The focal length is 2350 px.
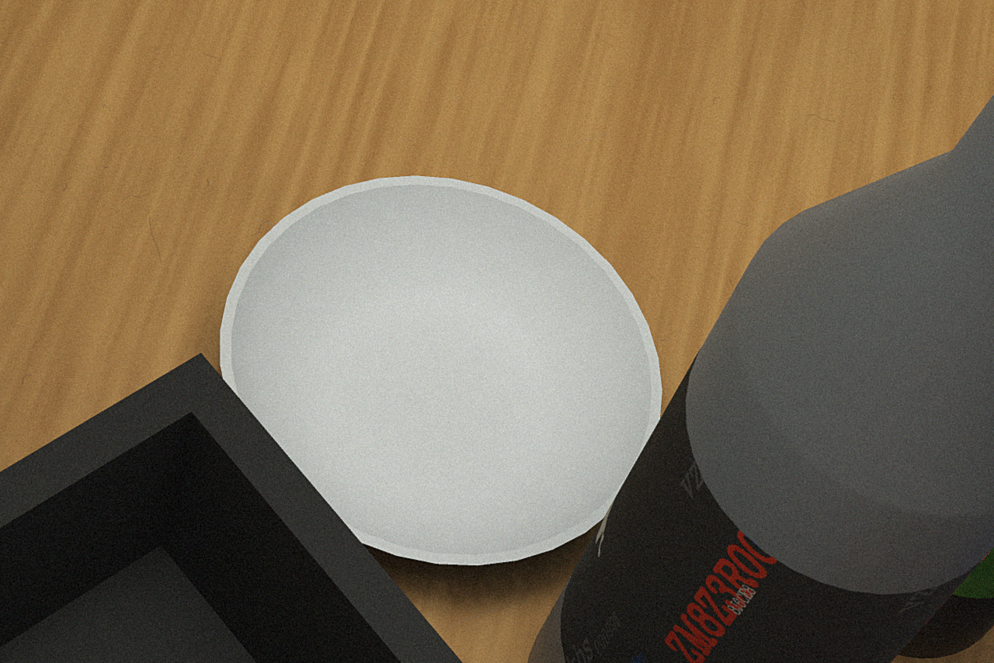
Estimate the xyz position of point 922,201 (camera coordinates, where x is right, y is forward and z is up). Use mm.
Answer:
(79, 437, 24)

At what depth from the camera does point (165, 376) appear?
22.24 inches

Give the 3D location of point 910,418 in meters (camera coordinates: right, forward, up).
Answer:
(0.079, 0.447, -0.017)

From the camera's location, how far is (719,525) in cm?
49.5

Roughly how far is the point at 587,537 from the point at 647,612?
11.8 cm

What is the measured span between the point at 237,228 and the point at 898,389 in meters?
0.284

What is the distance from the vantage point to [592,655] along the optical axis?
570mm

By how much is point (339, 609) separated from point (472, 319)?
5.83 inches

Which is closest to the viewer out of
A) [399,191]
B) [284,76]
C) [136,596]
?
[136,596]

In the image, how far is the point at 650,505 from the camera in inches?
20.61

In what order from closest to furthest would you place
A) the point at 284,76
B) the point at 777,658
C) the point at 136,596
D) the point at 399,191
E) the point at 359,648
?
the point at 777,658 → the point at 359,648 → the point at 136,596 → the point at 399,191 → the point at 284,76

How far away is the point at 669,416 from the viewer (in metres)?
0.517

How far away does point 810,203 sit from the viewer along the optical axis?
0.735 meters

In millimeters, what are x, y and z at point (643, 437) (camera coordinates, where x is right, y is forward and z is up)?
(40, 642, -29)

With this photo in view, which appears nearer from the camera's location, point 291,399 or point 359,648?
point 359,648

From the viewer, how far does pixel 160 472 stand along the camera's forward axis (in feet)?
1.898

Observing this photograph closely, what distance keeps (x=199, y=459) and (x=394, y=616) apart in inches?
2.58

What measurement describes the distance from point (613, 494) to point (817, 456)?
176mm

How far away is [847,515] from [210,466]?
17.4cm

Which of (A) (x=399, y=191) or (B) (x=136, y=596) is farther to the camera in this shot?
(A) (x=399, y=191)

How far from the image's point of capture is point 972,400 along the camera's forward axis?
0.443m

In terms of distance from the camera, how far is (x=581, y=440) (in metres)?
0.658

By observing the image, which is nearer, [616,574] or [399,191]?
[616,574]
